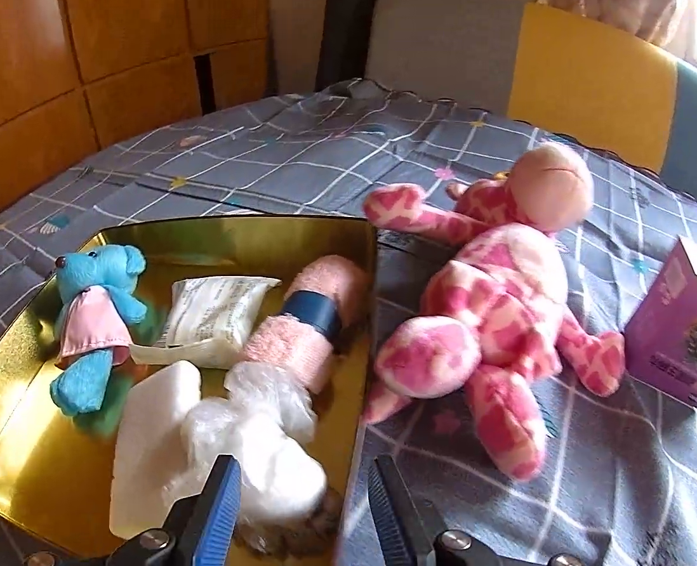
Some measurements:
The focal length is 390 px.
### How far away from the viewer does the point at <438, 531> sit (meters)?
approximately 0.074 m

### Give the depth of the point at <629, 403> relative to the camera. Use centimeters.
approximately 23.4 cm

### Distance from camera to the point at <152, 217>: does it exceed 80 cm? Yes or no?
no

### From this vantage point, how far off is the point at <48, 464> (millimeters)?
approximately 184 mm

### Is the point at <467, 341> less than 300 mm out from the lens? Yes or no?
yes

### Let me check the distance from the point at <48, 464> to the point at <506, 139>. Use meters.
approximately 0.742 m

